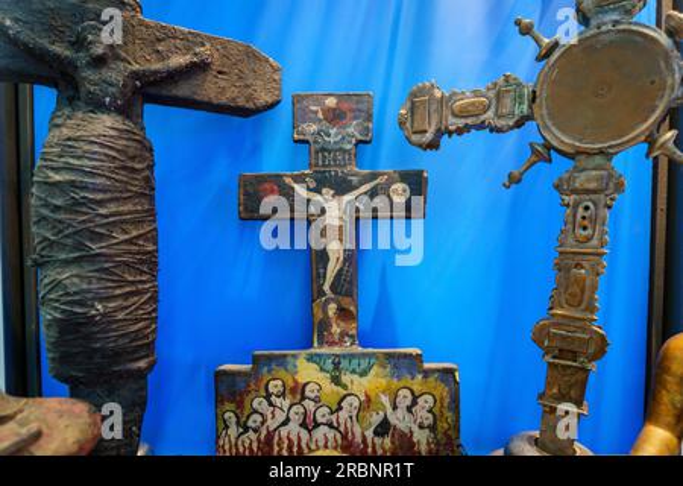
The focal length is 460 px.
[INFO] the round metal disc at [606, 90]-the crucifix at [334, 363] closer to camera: The round metal disc
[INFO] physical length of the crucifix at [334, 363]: 15 in
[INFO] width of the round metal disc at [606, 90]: 5 in
